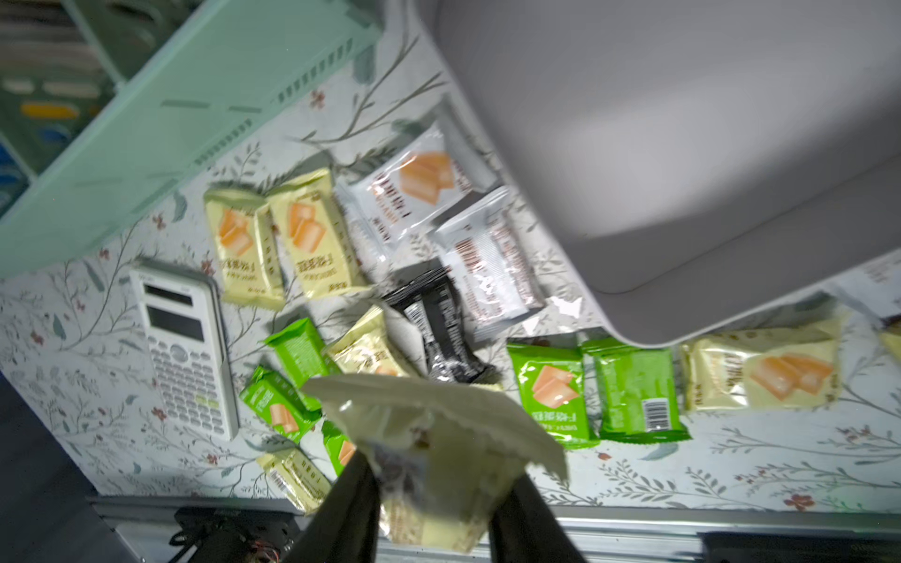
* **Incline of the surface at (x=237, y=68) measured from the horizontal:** 90 deg
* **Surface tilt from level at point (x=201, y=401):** 1 deg
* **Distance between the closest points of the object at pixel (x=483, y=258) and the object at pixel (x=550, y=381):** 2.1 centimeters
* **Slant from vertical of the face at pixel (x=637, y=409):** 88 deg
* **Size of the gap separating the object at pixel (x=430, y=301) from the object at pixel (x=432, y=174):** 2.4 centimeters
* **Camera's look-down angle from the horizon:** 63 deg
